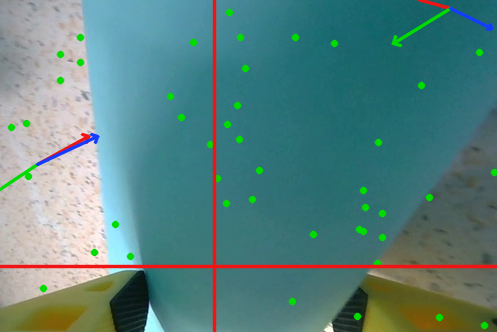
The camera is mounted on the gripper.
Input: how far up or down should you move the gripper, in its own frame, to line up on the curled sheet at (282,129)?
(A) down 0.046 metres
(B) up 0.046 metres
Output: (B) up 0.046 metres
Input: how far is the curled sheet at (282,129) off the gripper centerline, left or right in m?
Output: right 0.010 metres
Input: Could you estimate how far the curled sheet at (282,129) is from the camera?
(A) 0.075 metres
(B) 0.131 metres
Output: (A) 0.075 metres
